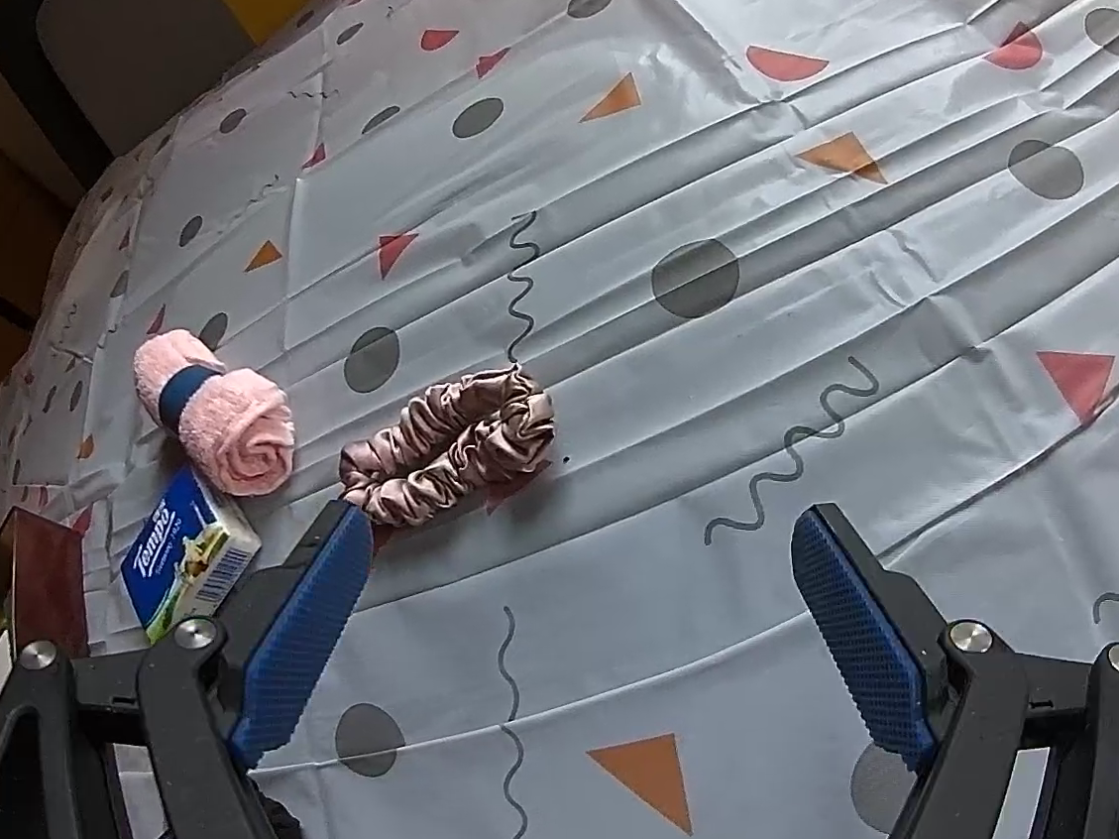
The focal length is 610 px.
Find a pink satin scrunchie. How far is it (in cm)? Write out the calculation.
Pixel: (448, 446)
Endpoints: (423, 390), (467, 496)
Apparent size = sqrt((467 - 423)^2 + (496 - 390)^2) = 115 px
Actual size ≈ 4.0 cm
Depth = focal length * actual size / apparent size = 610 * 4.0 / 115 = 21.2 cm
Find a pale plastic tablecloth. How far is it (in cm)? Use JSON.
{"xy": [781, 164], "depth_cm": 21.5}
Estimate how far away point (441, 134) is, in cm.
31.5
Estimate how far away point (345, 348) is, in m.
0.261
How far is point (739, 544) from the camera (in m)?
0.159
